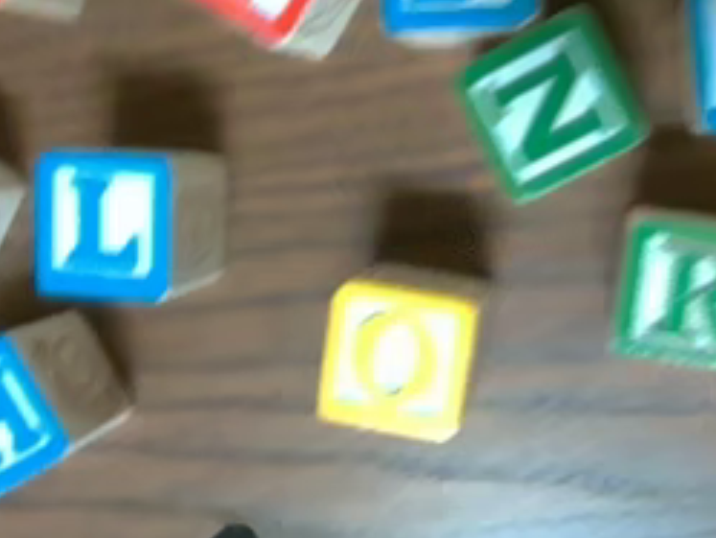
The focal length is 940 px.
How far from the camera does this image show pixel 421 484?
0.753 feet

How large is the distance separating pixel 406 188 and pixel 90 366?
0.291ft

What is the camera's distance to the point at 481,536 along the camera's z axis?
0.227 meters

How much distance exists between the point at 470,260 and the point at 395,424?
0.147ft

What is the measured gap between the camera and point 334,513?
0.776ft

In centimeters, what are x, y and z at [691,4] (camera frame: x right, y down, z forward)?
(6.4, -5.1, 17.0)

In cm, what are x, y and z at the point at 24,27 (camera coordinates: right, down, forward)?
(-8.0, -5.9, 24.0)

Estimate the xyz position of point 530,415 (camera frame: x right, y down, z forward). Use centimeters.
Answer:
(4.2, 3.5, 22.0)

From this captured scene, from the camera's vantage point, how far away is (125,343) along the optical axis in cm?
24.5

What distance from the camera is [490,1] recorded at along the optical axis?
0.180 meters

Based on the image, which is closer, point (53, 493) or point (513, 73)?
point (513, 73)

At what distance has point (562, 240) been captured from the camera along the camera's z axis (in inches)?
8.38

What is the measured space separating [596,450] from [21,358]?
0.132 meters

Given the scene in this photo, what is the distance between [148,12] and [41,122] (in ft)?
0.126

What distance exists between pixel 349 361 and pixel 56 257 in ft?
0.221

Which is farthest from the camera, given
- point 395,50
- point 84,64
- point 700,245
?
point 84,64

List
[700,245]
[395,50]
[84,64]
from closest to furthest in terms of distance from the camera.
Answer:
1. [700,245]
2. [395,50]
3. [84,64]

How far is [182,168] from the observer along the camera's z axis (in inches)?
8.18

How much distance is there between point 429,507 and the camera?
0.754 feet

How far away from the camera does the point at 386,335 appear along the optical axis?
0.194 m

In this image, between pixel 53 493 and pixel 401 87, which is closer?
pixel 401 87

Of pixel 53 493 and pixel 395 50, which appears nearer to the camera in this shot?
pixel 395 50

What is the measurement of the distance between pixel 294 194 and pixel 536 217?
0.058 m
